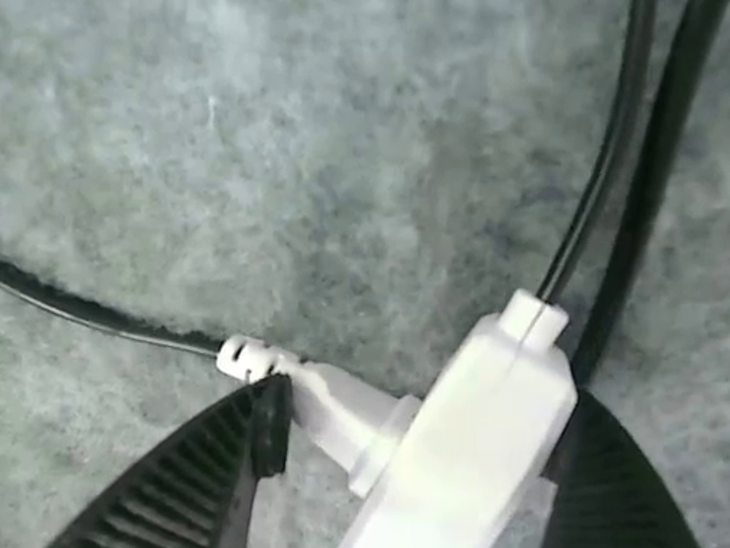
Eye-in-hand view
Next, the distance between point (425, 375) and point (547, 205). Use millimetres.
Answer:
Point (547, 205) lies at a distance from point (425, 375) of about 39 millimetres.
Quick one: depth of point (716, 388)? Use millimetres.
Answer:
Point (716, 388) appears at a camera distance of 125 millimetres.
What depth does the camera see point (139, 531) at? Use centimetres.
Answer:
The estimated depth of point (139, 531) from the camera is 8.6 centimetres.
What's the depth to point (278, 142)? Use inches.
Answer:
In this image, the depth of point (278, 142) is roughly 4.4 inches.
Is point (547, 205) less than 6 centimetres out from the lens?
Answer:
Nope
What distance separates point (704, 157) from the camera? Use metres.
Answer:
The range from the camera to point (704, 157) is 0.109 metres.
